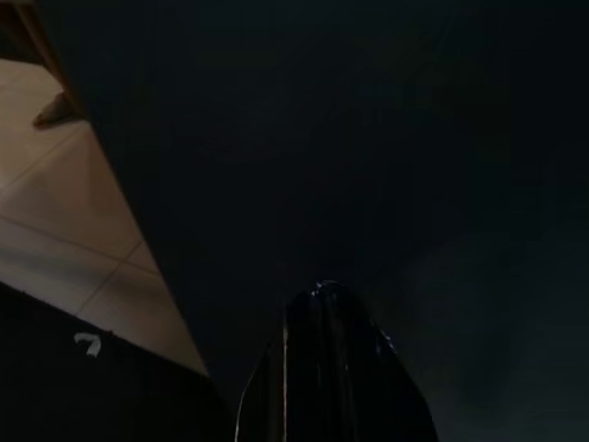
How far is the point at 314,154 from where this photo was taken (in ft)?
0.316

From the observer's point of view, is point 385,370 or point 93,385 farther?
point 93,385

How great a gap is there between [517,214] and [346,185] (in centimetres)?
3.1

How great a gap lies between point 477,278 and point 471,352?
0.76 inches

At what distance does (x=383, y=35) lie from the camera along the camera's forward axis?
0.293 feet

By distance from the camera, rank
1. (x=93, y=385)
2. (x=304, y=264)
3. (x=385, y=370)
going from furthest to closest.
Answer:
(x=93, y=385) > (x=304, y=264) > (x=385, y=370)

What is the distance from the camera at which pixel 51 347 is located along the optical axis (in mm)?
916

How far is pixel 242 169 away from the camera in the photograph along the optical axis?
0.361 ft

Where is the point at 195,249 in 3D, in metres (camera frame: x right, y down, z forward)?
(-0.026, 0.007, 0.129)

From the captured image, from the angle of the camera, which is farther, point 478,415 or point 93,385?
point 93,385

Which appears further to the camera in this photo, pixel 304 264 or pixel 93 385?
pixel 93 385

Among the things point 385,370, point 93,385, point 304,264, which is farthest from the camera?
point 93,385

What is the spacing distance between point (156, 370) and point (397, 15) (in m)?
0.881

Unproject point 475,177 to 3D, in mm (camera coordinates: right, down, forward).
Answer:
(35, -9, 97)

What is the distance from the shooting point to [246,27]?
0.099 metres

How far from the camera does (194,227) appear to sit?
0.125m

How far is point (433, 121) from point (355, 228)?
0.083ft

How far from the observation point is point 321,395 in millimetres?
73

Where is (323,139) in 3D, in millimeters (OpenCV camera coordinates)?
(5, -15, 93)

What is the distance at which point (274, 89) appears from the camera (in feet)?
0.304

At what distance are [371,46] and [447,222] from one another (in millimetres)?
34

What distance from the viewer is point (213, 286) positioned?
13.3 centimetres
